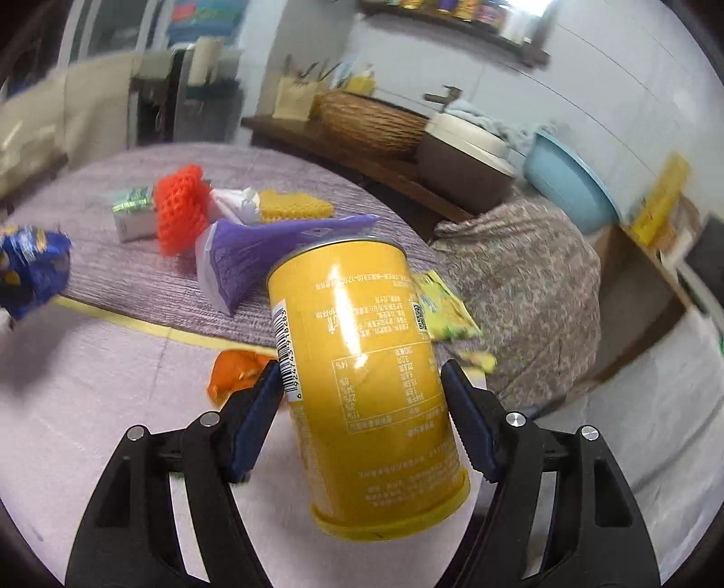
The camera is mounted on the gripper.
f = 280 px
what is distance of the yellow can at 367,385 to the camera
Around 8.6 centimeters
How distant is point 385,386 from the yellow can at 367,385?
Around 0.6 centimeters
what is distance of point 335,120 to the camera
Around 67.2 centimeters
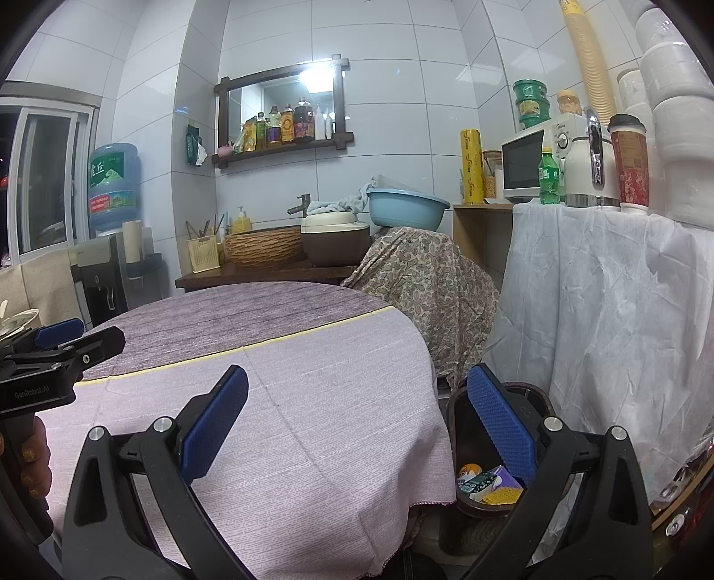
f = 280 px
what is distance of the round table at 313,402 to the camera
Around 28.3 centimeters
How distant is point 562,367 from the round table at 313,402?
Around 48.5 centimeters
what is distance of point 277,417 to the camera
Around 25.7 centimeters
